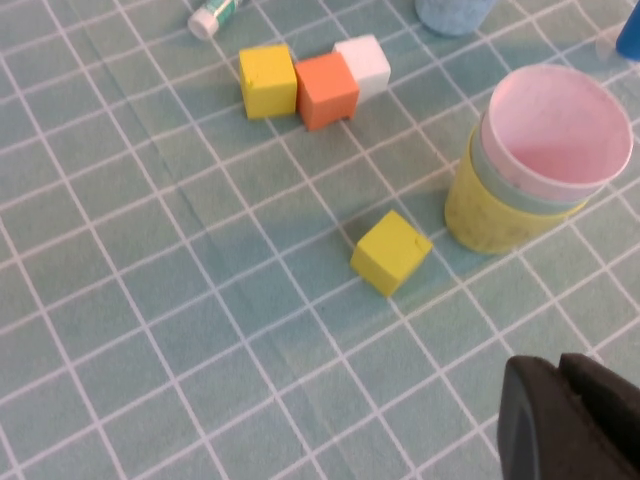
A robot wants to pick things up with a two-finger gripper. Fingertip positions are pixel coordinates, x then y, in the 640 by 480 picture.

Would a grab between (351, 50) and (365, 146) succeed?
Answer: No

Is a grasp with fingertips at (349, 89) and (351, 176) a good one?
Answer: No

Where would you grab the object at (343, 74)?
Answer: [[293, 60], [302, 137]]

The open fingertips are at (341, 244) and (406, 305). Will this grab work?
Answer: Yes

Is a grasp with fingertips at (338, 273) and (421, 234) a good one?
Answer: No

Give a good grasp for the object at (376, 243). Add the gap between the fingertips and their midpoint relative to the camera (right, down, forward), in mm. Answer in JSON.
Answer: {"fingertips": [[354, 233], [420, 289]], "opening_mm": 57, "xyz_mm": [42, 10, 397]}

